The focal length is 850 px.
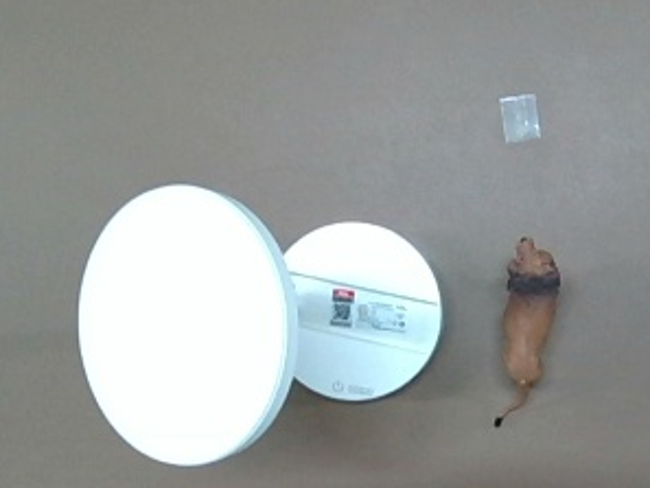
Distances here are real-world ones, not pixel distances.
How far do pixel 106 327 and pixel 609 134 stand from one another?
13.81 inches

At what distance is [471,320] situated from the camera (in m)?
0.573

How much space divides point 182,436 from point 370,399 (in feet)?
0.798

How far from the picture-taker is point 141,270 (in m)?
0.375

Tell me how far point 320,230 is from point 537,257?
0.470 feet

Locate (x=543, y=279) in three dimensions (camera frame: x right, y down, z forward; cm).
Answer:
(13.0, 2.0, 49.5)

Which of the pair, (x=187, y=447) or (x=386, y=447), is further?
(x=386, y=447)

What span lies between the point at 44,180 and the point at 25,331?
0.107 metres

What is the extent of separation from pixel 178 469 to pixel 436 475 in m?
0.184

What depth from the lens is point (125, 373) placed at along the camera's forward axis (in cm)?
37.9

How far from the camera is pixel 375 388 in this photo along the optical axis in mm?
549

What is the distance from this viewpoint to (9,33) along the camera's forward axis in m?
0.651

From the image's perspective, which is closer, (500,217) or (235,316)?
(235,316)

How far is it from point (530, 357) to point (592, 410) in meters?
0.075

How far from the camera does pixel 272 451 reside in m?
0.598

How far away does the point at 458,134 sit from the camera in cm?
58.1

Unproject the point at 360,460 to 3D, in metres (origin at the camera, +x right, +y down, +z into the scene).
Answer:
(0.024, 0.151, 0.585)

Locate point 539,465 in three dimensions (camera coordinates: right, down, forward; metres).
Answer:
(0.146, 0.151, 0.558)

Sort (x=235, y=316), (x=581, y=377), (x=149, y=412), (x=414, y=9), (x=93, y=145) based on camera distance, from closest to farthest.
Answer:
(x=235, y=316)
(x=149, y=412)
(x=581, y=377)
(x=414, y=9)
(x=93, y=145)

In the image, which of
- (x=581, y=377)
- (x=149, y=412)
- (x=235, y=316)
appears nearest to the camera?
(x=235, y=316)

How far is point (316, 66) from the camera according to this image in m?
0.604

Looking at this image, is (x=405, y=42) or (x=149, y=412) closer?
(x=149, y=412)

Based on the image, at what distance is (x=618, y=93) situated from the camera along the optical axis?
0.560 m
